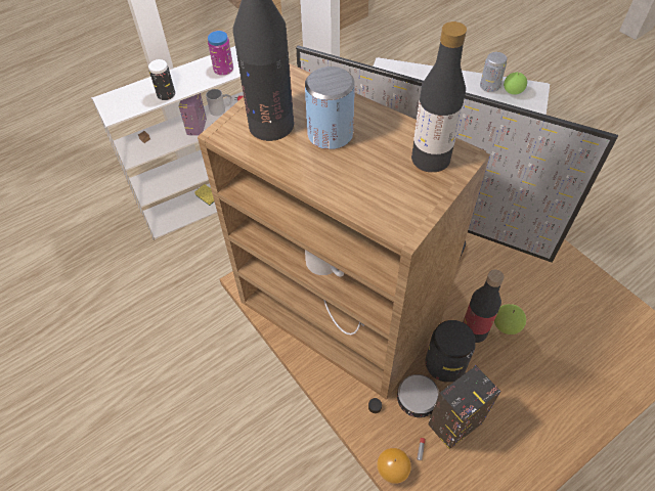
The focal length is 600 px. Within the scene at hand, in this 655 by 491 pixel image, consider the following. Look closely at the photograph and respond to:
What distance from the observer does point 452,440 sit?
3.869 ft

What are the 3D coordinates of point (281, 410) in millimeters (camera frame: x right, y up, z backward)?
(-168, -607, -2194)

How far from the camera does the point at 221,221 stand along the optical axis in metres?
1.163

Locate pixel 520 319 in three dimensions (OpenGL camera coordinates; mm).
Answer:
(418, -161, -1328)

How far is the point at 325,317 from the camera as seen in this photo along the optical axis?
123.3 cm

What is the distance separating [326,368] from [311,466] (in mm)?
902

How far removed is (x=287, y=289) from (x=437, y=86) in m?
0.605

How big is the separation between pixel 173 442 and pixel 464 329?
4.379 ft

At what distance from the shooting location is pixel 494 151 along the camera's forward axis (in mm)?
1146

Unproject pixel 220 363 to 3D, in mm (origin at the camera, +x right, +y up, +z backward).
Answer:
(-415, -459, -2304)

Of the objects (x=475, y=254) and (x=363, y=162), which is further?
(x=475, y=254)

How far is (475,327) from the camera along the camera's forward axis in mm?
1308

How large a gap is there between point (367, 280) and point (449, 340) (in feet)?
1.100

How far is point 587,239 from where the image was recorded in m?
2.618

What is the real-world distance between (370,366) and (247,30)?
775mm

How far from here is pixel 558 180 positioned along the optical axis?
1.131 metres

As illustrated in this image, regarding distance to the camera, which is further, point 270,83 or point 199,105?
point 199,105

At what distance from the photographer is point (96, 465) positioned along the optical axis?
208.2 centimetres

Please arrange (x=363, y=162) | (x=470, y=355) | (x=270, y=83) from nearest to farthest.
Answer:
(x=270, y=83), (x=363, y=162), (x=470, y=355)

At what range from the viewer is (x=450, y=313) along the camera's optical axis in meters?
1.403

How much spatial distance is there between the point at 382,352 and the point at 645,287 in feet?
5.703

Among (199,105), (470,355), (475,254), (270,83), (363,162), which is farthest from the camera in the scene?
(199,105)
